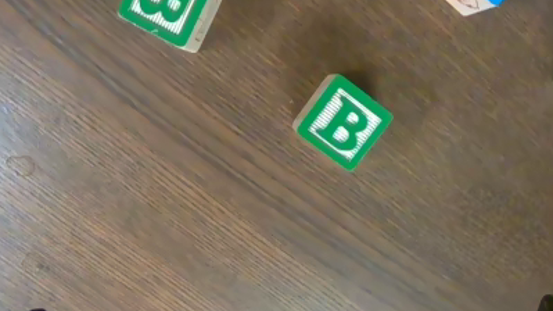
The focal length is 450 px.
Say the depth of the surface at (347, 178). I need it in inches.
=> 9
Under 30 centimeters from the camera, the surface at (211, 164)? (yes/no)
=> yes
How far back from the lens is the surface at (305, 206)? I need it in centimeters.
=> 23
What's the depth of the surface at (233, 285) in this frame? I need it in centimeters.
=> 23
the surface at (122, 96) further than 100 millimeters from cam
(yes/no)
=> yes
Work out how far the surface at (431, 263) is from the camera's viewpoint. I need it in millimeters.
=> 229
